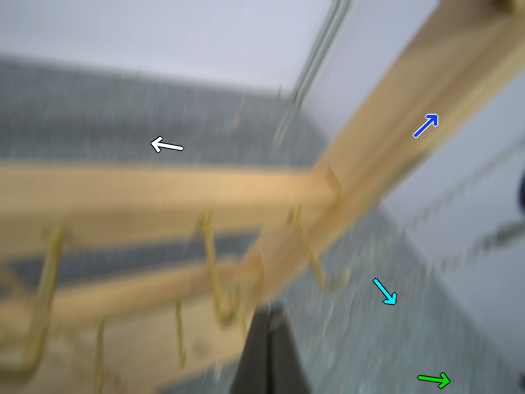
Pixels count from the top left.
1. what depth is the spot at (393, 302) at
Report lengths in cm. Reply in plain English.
In this image, the depth of the spot at (393, 302) is roughly 32 cm.
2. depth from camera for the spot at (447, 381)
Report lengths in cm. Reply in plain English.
Judging by eye, the spot at (447, 381) is 28 cm from the camera.
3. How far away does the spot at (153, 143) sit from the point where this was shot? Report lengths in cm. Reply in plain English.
The z-distance from the camera to the spot at (153, 143) is 33 cm.
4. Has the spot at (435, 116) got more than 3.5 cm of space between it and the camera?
Yes
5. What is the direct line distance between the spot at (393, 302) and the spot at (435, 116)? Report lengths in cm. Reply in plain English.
The spot at (393, 302) and the spot at (435, 116) are 33 cm apart.
